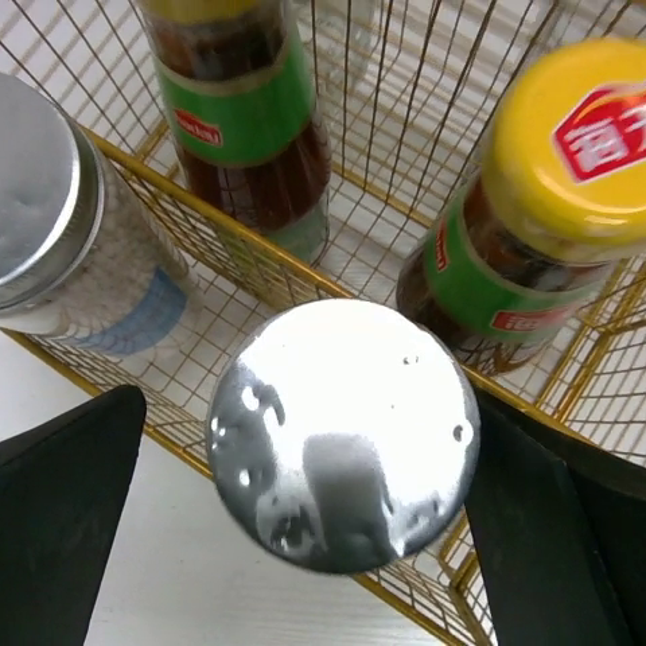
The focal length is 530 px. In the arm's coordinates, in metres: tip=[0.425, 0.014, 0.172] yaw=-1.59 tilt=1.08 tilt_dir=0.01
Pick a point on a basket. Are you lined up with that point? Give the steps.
Basket: at (639, 377)
Going straight down, the gripper lands at: (293, 395)
Offset right in the image ≈ 0.172 m
Offset up in the image ≈ 0.017 m
Image right, in the arm's axes = (cos(yaw), sin(yaw)) = (cos(-1.59), sin(-1.59)) = (-0.019, -1.000)
Image up, in the arm's axes = (-sin(yaw), cos(yaw)) = (1.000, -0.019)
Move = offset right * image right + offset up * image up = 0.172 * (-0.019, -1.000) + 0.017 * (1.000, -0.019) = (0.014, -0.172) m
New position = tip + move = (0.425, 0.014) + (0.014, -0.172) = (0.439, -0.158) m
Distance to move = sqrt(0.014^2 + (-0.172)^2) = 0.173 m
Lined up (within 0.02 m)? 0.173 >= 0.02, so no
